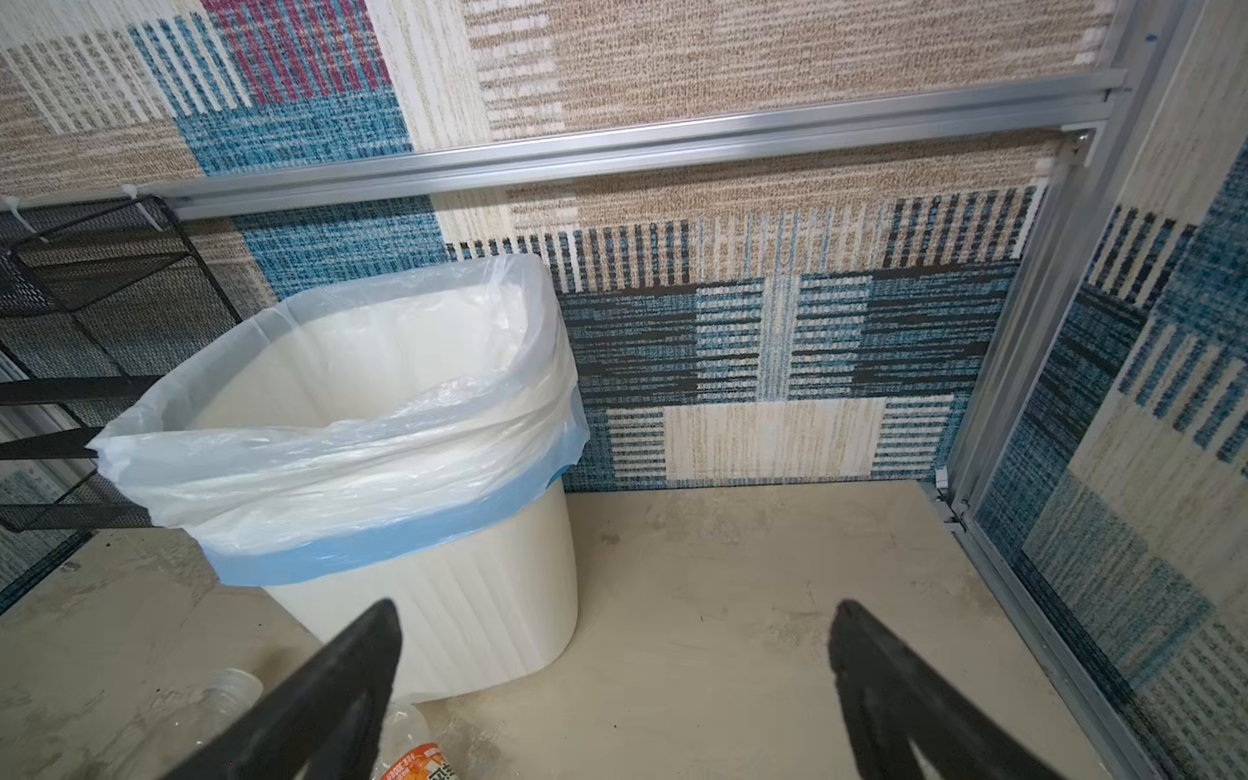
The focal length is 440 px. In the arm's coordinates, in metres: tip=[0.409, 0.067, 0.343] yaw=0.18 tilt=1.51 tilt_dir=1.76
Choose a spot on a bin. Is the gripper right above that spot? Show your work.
Bin: pixel (357, 448)
Spot straight below the gripper: below the picture
Error right in the picture ≈ -0.127 m
Error up in the picture ≈ 0.114 m
Picture right, in the arm's axes = (cos(yaw), sin(yaw)) = (cos(0.18), sin(0.18)) = (0.984, 0.179)
Picture up, in the arm's axes = (-sin(yaw), cos(yaw)) = (-0.179, 0.984)
Move = error right · picture right + error up · picture up = -0.127 · (0.984, 0.179) + 0.114 · (-0.179, 0.984) = (-0.145, 0.089) m
New position = tip + move = (0.409, 0.067) + (-0.145, 0.089) = (0.264, 0.156) m
Length of the move = √((-0.145)² + 0.089²) = 0.170 m
Lined up (within 0.02 m)? 0.170 ≥ 0.02, so no
